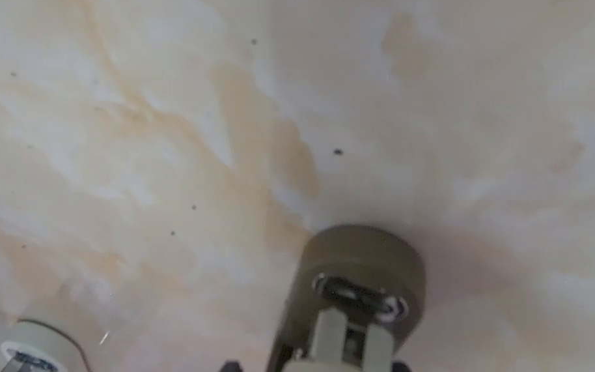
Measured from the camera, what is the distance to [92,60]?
3.05 inches

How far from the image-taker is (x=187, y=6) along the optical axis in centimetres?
6.5

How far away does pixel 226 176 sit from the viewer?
3.52 inches

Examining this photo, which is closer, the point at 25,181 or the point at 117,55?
the point at 117,55

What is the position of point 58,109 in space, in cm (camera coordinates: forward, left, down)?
(8.8, 4.8, -1.5)

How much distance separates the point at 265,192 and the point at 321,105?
0.025 m

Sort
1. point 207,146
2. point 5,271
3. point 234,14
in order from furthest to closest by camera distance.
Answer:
point 5,271, point 207,146, point 234,14

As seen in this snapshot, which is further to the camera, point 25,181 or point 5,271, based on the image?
point 5,271

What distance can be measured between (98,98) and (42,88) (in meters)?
0.012

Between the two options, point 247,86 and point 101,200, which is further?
point 101,200

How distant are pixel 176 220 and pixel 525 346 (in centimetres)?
8.5

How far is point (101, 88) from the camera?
81 mm

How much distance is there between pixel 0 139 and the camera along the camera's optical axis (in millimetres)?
100

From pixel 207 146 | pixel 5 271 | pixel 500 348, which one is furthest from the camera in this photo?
pixel 5 271

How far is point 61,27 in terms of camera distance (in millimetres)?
74

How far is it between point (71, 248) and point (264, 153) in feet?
0.243

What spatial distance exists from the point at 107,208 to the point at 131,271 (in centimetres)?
2.5

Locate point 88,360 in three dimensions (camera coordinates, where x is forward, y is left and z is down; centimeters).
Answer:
(18.6, 8.3, 6.3)

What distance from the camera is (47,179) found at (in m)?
0.106

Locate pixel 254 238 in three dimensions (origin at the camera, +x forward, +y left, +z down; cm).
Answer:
(10.1, 1.0, 1.0)

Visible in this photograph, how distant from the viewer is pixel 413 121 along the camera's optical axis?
0.227ft

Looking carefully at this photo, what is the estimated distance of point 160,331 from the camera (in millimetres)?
148

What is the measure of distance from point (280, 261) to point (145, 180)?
0.035m
